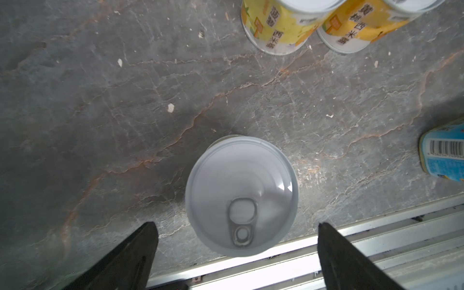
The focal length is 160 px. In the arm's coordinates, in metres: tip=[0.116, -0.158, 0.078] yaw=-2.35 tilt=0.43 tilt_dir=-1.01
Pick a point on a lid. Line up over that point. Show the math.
Lid: at (242, 188)
Where the gripper would land: (230, 215)
Error right in the picture ≈ 0.009 m
Error up in the picture ≈ 0.018 m
Picture right, in the arm's axes = (cos(yaw), sin(yaw)) = (cos(-2.35), sin(-2.35)) = (-0.703, -0.711)
Picture up, in the arm's axes = (-sin(yaw), cos(yaw)) = (0.711, -0.703)
Move = error right * picture right + error up * picture up = 0.009 * (-0.703, -0.711) + 0.018 * (0.711, -0.703) = (0.006, -0.019) m
Target = tip + move = (0.116, -0.158) + (0.006, -0.019) = (0.122, -0.177) m
Length of the move = sqrt(0.006^2 + (-0.019)^2) = 0.01992 m
Lined up already (within 0.02 m)? 0.01992 < 0.02, so yes
